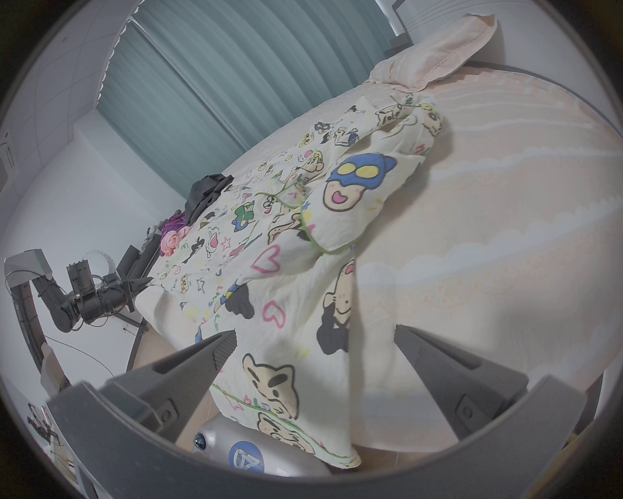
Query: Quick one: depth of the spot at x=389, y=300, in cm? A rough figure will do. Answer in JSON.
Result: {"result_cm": 9}
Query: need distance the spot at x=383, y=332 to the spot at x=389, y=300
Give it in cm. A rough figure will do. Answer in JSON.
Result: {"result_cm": 2}
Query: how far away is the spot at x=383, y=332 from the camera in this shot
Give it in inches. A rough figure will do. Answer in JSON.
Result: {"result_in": 3}
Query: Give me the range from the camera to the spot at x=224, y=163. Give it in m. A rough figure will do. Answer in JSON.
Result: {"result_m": 1.73}
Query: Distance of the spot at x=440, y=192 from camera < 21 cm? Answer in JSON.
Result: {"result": true}
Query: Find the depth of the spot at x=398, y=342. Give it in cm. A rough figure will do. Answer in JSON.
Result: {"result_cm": 7}
